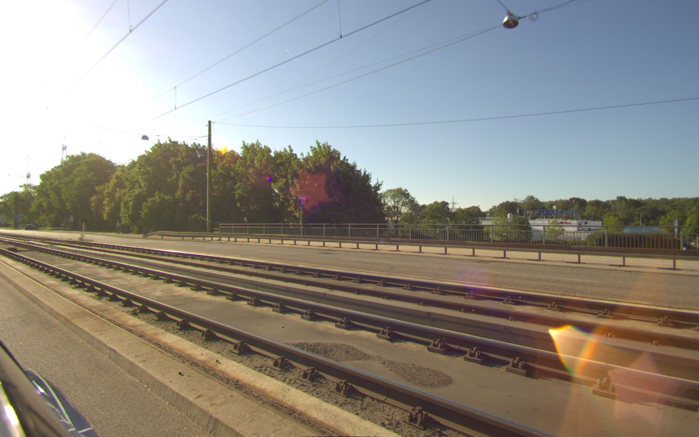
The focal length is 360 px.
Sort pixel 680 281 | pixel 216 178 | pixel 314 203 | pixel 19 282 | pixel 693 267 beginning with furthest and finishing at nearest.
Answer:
pixel 216 178 → pixel 314 203 → pixel 693 267 → pixel 680 281 → pixel 19 282

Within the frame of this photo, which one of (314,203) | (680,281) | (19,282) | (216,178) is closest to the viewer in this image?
(19,282)

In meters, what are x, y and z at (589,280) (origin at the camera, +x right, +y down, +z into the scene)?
(6.41, 1.60, 9.50)

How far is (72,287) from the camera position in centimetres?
805

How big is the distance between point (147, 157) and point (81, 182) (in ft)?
111

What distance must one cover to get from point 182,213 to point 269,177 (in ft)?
43.3

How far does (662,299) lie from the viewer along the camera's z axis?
6861 millimetres

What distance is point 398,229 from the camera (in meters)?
22.6

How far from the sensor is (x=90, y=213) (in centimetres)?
7140

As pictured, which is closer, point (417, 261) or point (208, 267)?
point (208, 267)

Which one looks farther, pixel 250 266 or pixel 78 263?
pixel 78 263

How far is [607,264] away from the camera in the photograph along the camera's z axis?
42.2 feet

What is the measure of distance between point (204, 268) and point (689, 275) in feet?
47.4

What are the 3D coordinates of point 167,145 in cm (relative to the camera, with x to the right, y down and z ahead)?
(-2810, -1105, 5783)

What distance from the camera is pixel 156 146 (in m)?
51.3

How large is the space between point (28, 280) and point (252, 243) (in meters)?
19.6

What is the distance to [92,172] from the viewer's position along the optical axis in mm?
77579

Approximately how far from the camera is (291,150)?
3615cm

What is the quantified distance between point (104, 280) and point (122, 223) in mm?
53492

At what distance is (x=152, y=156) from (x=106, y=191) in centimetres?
2167

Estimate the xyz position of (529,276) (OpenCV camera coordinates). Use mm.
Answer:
(5184, 1626, 10174)

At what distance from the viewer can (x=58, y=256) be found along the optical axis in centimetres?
1569

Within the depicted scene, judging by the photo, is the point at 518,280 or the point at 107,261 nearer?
the point at 518,280
